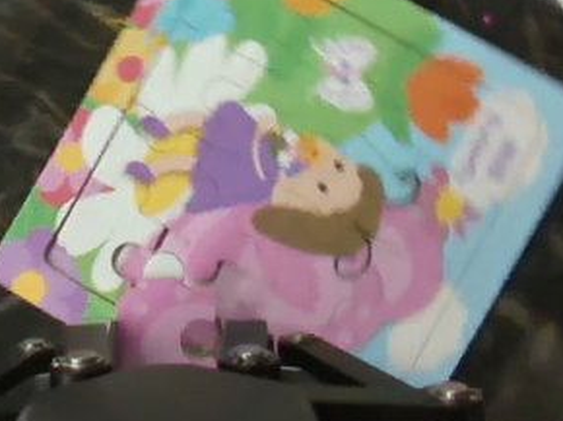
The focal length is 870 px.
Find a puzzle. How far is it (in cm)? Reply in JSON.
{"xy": [311, 161], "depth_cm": 28.9}
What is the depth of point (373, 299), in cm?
28.8
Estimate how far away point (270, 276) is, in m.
0.29
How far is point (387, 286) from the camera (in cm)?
28.8
